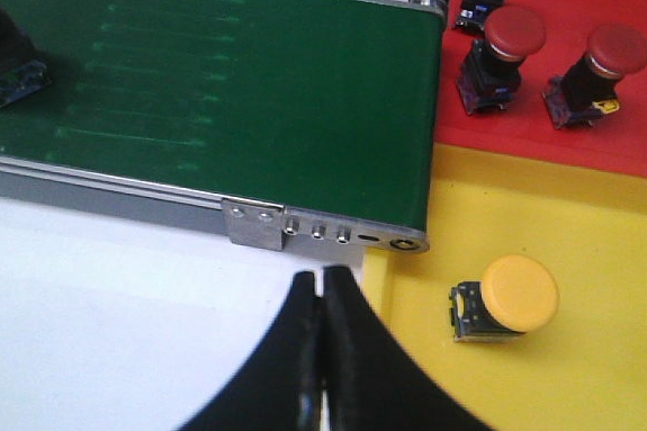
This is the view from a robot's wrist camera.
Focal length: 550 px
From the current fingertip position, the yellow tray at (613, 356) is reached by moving 7 in right, 6 in down and 7 in forward.
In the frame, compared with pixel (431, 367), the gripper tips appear higher.
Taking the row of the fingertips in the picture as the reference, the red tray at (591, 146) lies above it.
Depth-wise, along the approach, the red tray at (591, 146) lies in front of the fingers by 11 in.
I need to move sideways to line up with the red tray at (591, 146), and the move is 7 in right.
